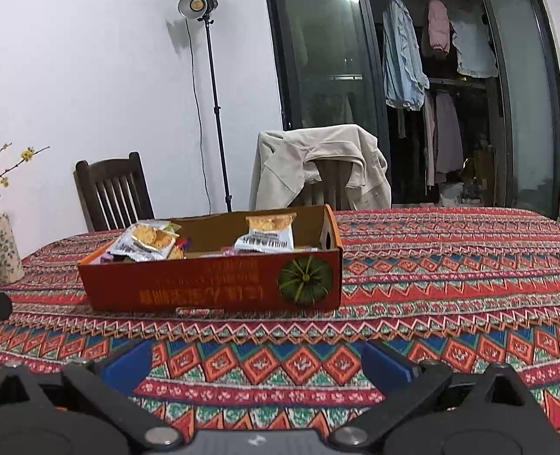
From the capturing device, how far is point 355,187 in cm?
128.1

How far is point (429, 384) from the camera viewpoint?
0.072 m

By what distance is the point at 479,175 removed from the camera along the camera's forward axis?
3.478 m

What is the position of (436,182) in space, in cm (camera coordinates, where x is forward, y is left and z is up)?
(328.8, -175.5, 54.1)

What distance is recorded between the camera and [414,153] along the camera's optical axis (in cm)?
317.4

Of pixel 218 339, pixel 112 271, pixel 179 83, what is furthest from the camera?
pixel 179 83

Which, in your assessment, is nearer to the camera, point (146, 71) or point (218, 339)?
point (218, 339)

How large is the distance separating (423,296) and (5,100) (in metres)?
1.063

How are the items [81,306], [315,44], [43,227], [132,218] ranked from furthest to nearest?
[315,44], [132,218], [43,227], [81,306]

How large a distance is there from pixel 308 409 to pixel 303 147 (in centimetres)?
118.5

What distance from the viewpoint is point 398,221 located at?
2.208 ft

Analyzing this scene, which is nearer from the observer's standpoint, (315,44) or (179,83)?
(179,83)

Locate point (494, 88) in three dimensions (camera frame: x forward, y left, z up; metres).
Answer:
(2.996, -2.617, 1.771)

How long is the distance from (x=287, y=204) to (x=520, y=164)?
6.732ft

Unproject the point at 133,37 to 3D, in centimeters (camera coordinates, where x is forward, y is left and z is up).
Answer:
(128.1, 69.8, 97.9)

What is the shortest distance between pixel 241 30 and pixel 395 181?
224.8 centimetres

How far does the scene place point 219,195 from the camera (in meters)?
2.036

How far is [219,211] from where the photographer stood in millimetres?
2059

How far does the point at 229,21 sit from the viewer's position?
179.1 centimetres

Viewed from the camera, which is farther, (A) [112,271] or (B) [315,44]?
(B) [315,44]

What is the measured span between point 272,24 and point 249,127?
78.0 centimetres

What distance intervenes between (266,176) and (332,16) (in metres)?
1.507

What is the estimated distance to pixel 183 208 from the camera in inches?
67.99
